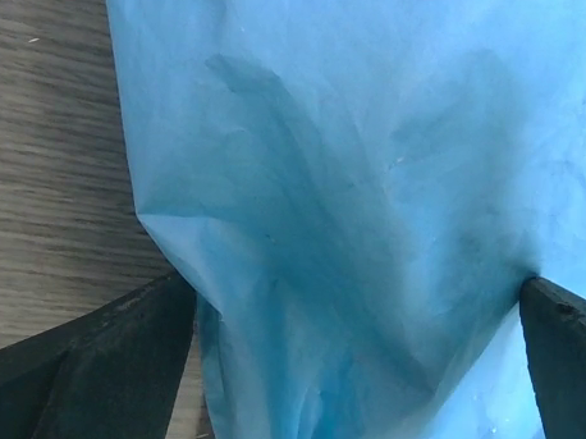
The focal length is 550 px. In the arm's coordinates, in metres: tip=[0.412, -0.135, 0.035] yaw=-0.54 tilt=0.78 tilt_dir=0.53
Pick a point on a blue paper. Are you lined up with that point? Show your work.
Blue paper: pixel (465, 100)
Spot straight below the gripper: (352, 286)
Gap right in the image: about 0.001 m
Gap up in the image: about 0.049 m
Image right, in the arm's axes = (cos(yaw), sin(yaw)) = (cos(-0.54), sin(-0.54)) = (0.858, -0.514)
Image up, in the arm's axes = (-sin(yaw), cos(yaw)) = (0.514, 0.858)
Move = gap right * image right + gap up * image up = 0.001 * (0.858, -0.514) + 0.049 * (0.514, 0.858) = (0.026, 0.042) m
Target = tip + move = (0.412, -0.135) + (0.026, 0.042) = (0.438, -0.093) m
Length of the move = sqrt(0.026^2 + 0.042^2) = 0.049 m
Lined up (within 0.02 m)? 0.049 >= 0.02, so no
